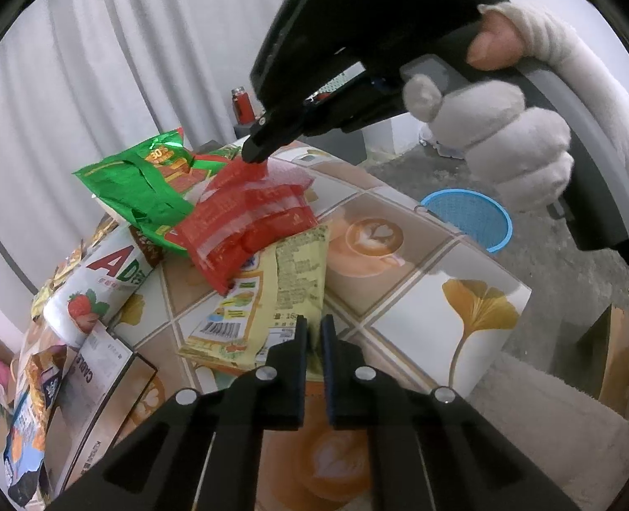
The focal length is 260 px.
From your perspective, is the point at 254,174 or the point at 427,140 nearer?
the point at 254,174

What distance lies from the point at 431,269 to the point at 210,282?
0.15 meters

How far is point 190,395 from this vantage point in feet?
0.21

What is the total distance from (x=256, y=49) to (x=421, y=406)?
4.811ft

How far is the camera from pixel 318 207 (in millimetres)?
228

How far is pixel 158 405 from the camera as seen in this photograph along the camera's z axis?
0.12 meters

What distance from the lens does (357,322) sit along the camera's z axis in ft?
0.44

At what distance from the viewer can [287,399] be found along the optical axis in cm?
6.9

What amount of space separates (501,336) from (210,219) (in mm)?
199

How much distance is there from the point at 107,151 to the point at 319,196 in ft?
3.62

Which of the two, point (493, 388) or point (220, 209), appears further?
point (220, 209)

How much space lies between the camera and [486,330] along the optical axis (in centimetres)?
10.8

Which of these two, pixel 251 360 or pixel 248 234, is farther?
pixel 248 234

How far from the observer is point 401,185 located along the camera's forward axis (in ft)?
3.58

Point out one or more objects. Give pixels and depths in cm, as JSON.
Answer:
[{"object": "yellow packet", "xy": [268, 299], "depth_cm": 15.4}, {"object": "tabletop", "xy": [434, 282], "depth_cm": 13.9}, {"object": "green bag", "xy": [143, 182], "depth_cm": 22.6}, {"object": "blue basket", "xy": [472, 220], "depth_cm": 63.7}, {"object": "red wrapper", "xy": [247, 224], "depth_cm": 17.7}]

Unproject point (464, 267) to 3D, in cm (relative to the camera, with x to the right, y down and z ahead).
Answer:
(9.4, 0.7, 14.0)

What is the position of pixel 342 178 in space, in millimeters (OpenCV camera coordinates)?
(30, -81, 260)

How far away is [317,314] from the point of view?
129 millimetres
